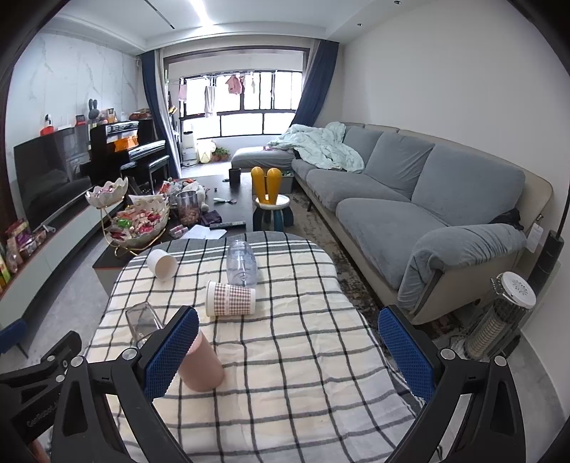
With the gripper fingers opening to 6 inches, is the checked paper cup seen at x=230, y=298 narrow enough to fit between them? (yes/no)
yes

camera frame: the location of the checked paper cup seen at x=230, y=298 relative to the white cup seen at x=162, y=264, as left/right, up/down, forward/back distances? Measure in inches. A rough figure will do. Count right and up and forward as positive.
(8, -2, -3)

